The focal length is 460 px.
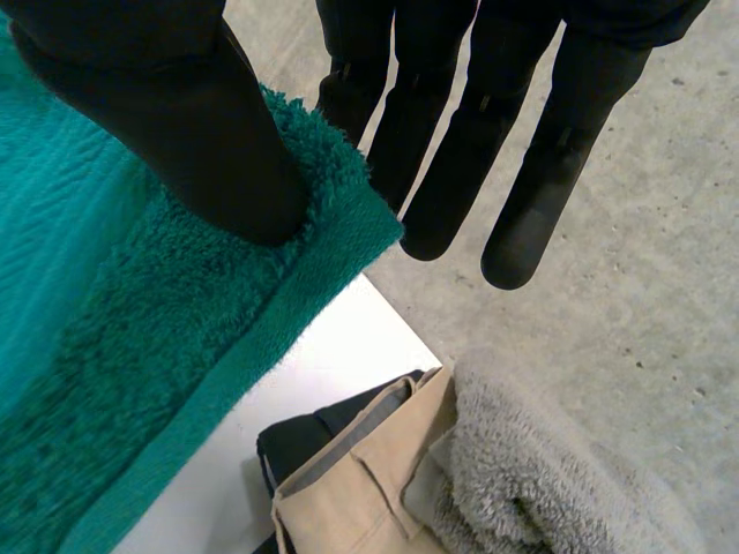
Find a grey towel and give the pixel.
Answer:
(543,486)

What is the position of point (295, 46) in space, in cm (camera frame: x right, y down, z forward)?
(-10.0, -32.2, 64.2)

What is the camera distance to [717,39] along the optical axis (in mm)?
458

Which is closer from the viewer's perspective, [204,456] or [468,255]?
[204,456]

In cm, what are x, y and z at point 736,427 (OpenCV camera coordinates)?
(43.5, 18.2, 53.0)

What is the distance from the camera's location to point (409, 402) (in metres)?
0.28

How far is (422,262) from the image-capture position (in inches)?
25.77

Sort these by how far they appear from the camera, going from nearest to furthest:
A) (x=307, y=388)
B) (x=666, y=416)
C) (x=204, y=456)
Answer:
(x=204, y=456) → (x=307, y=388) → (x=666, y=416)

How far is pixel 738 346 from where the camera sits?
51.3 cm

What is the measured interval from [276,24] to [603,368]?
25.54 inches

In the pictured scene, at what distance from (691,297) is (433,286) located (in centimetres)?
31.0

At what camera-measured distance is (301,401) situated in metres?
0.41

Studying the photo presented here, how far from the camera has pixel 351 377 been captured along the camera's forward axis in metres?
0.49

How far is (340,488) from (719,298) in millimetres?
508

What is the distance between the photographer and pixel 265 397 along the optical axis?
0.39 metres

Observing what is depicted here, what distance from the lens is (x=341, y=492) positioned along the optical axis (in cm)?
22.6

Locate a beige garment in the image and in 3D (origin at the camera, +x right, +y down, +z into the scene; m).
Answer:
(359, 486), at (-0.003, 0.110, 0.235)

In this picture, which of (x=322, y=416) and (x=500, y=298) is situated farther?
(x=500, y=298)

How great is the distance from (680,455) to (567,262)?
280 millimetres
